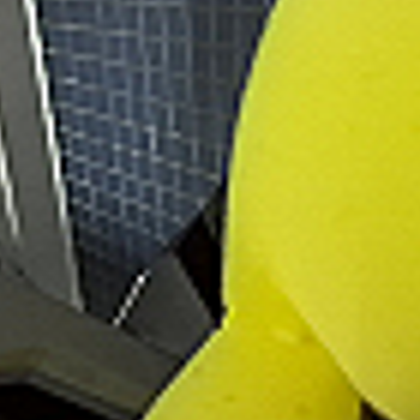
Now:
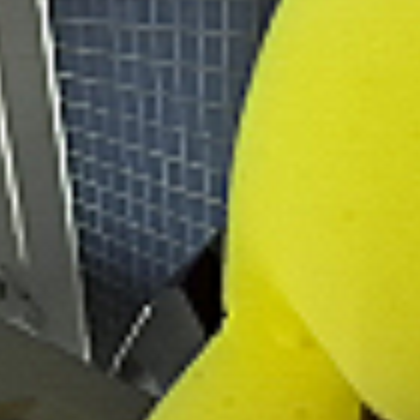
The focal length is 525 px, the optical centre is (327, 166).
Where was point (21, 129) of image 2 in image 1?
[8, 105]
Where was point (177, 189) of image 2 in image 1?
[172, 165]
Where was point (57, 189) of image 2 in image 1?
[45, 164]
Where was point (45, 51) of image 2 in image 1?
[28, 26]
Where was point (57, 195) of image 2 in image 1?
[45, 170]
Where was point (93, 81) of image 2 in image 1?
[80, 56]
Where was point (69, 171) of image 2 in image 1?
[57, 146]
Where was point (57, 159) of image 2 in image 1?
[45, 135]
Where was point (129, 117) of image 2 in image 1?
[117, 93]
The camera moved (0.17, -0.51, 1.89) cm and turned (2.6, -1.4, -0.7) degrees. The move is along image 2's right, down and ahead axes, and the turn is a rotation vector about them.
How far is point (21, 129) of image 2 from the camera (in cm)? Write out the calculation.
Match in image 1: (8, 105)
Lens distortion: small
With the camera's turn undone = (8, 105) rotated by (-2.6, 1.4, 0.7) degrees = (27, 126)
Parallax in x = 27 - 21 = 6 px, too small to triangulate
Depth by eye ≈ 100.6 cm
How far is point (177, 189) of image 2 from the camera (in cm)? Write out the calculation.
Match in image 1: (172, 165)
Lens distortion: small
With the camera's turn undone = (172, 165) rotated by (-2.6, 1.4, 0.7) degrees = (186, 187)
Parallax in x = 186 - 177 = 9 px, too small to triangulate
Depth by eye ≈ 88.4 cm
